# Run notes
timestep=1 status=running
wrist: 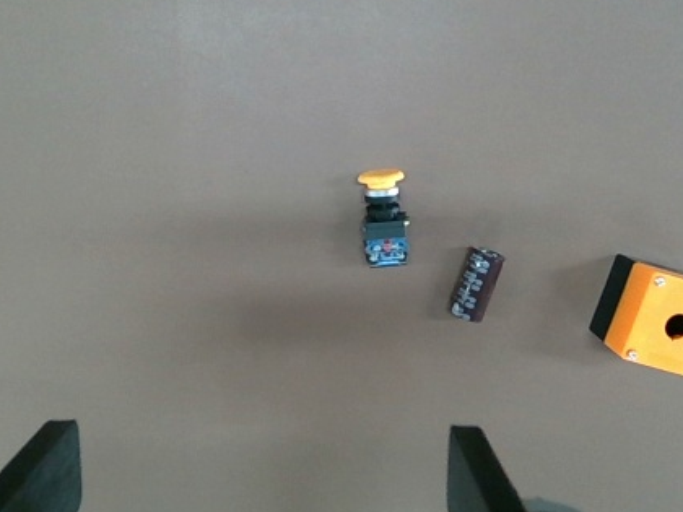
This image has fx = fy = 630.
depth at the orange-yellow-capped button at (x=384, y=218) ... 20.8 in.
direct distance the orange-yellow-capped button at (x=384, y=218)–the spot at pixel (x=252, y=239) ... 4.7 in.
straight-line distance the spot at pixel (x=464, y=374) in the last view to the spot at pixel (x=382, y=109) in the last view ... 10.0 in.
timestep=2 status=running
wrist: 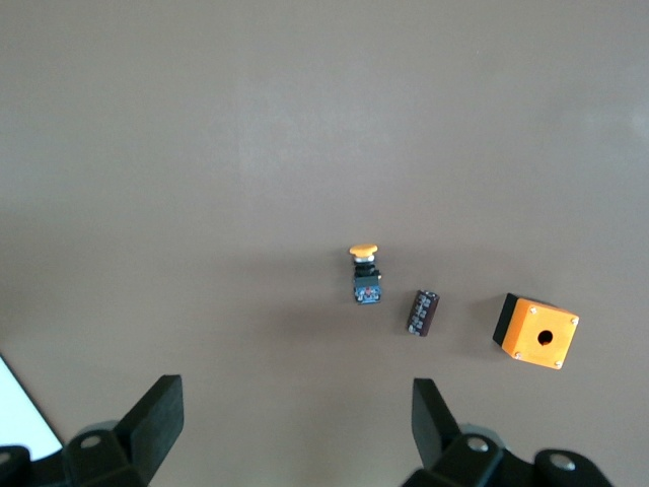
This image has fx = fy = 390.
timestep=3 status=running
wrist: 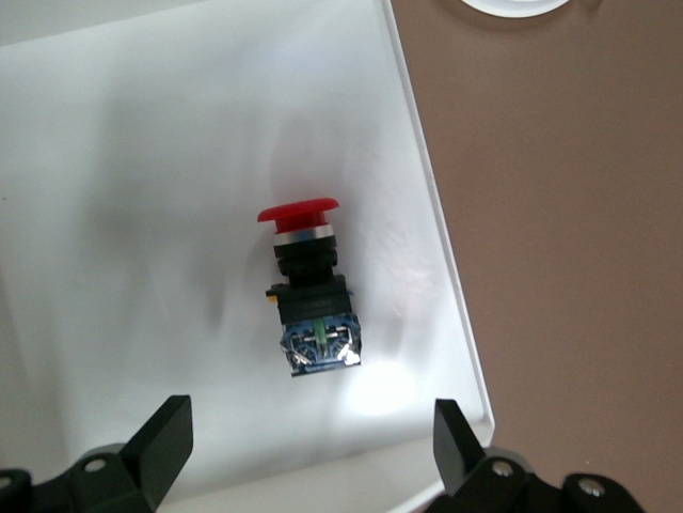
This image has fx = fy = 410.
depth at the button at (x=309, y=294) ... 7.3 in.
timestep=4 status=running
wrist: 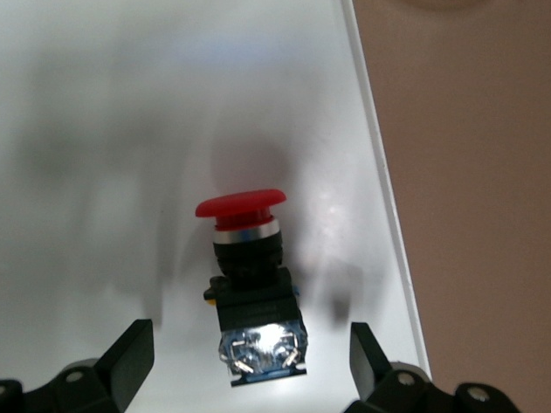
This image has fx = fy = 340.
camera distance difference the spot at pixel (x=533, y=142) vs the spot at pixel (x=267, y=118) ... 5.8 in.
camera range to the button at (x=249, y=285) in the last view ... 5.5 in.
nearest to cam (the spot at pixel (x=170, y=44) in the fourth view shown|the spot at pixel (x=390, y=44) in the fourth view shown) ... The spot at pixel (x=170, y=44) in the fourth view shown.
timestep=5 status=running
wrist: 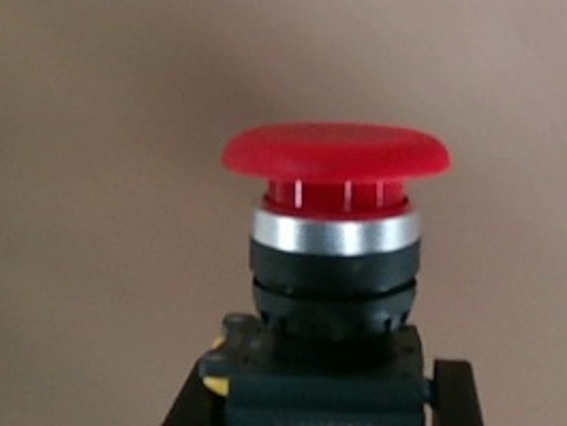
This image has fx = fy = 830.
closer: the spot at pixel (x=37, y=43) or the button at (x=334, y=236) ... The button at (x=334, y=236).
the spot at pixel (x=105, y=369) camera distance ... 17.8 in.
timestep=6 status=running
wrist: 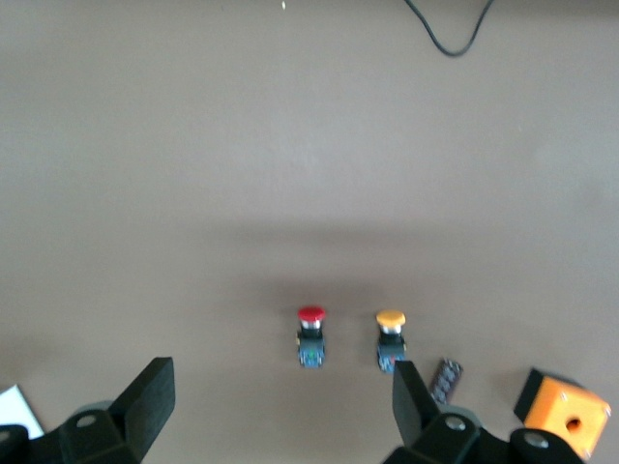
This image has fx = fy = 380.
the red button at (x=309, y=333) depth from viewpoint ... 20.1 in.
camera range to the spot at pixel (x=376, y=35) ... 19.0 in.
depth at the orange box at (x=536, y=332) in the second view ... 20.5 in.
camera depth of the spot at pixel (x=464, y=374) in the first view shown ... 23.5 in.
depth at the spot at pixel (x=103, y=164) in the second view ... 21.3 in.
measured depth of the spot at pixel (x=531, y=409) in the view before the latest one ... 17.0 in.
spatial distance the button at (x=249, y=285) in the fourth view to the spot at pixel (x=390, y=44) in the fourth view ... 10.5 in.
